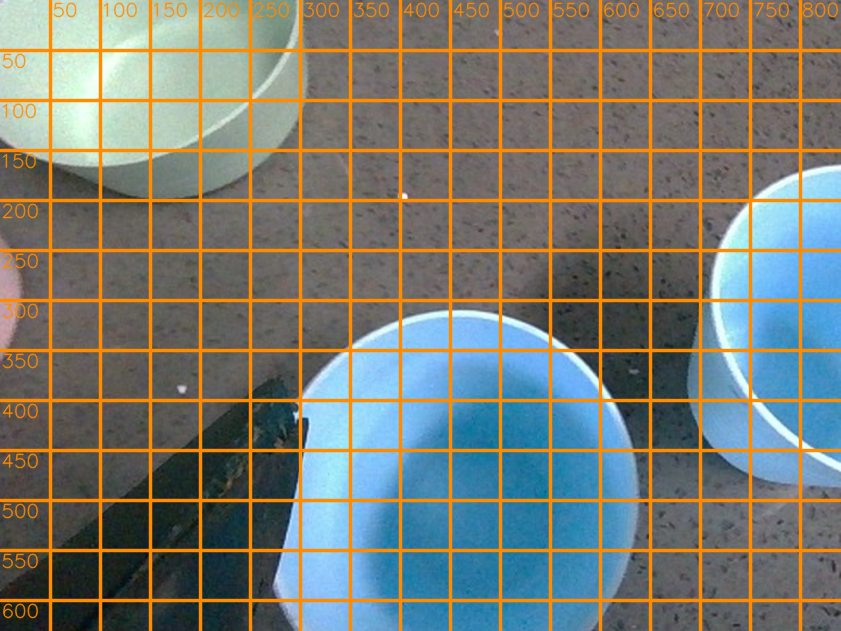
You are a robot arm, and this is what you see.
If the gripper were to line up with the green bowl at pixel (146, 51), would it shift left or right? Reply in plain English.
Going by the photo, left.

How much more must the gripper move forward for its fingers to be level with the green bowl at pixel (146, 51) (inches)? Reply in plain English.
It's 8.7 inches.

